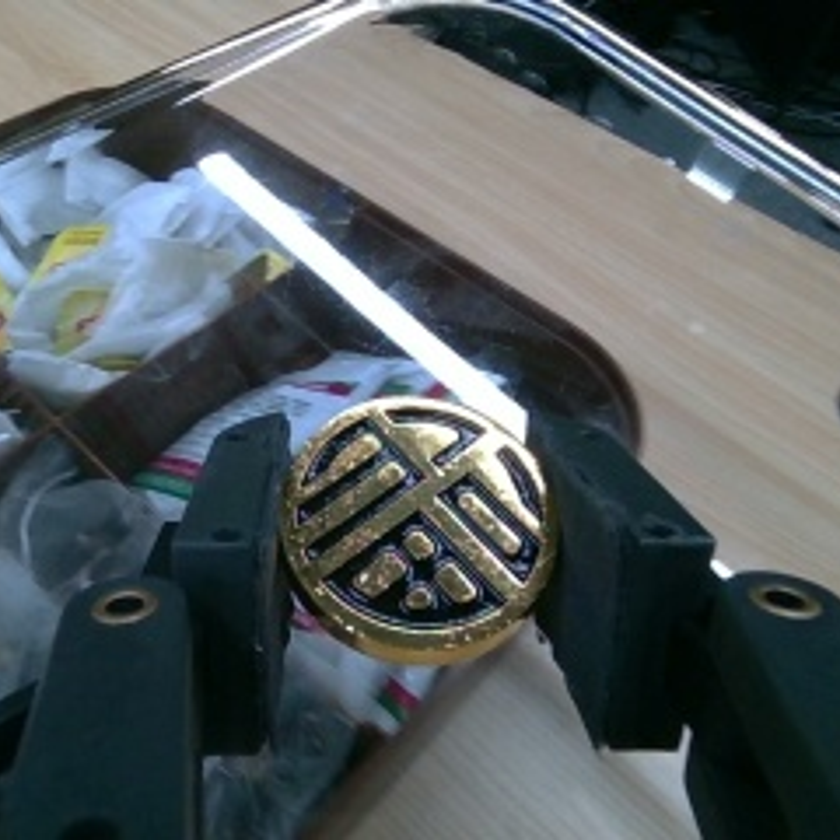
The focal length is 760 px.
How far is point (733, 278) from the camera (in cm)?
34.4
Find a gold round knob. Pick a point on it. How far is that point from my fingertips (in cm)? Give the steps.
Where the fingertips would meet: pixel (401, 464), depth ≈ 11.2 cm
Gold round knob: pixel (418, 512), depth ≈ 9.1 cm
Ahead = object depth − fingertip depth = 9.1 − 11.2 = -2.1 cm
Right of the fingertips ≈ 0.0 cm
Down from the fingertips ≈ 0.5 cm
Total distance = √(ahead² + right² + down²) = √((-2.1)² + 0.0² + 0.5²) = 2.2 cm
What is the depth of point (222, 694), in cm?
7.5
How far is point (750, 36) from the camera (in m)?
1.66
